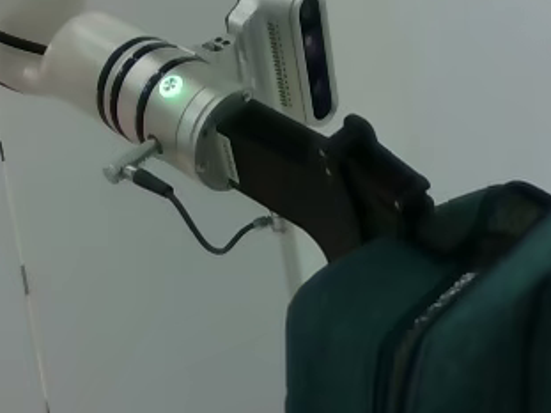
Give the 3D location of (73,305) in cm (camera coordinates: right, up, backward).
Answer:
(-27.5, -13.6, -146.1)

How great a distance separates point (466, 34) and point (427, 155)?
0.478ft

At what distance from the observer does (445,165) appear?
106.6 cm

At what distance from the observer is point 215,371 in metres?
1.50

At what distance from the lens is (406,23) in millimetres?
1093

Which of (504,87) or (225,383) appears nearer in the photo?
(504,87)

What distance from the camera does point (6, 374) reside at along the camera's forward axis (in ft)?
4.73

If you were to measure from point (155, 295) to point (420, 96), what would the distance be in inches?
21.85

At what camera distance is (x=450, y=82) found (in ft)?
3.38

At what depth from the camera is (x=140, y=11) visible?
1.49m

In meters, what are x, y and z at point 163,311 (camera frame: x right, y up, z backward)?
(-0.155, -0.145, -1.485)

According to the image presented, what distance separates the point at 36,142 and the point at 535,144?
2.502 feet

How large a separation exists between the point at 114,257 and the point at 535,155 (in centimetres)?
71.5

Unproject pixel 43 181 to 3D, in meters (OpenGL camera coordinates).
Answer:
(-0.313, 0.033, -1.458)

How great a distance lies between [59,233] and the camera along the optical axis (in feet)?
4.79

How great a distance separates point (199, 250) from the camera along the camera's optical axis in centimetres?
149.9

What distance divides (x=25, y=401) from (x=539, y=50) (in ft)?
2.86

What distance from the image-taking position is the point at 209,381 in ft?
4.91

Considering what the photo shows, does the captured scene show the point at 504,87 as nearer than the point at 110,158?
Yes

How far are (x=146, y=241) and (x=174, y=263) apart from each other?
4.9 cm
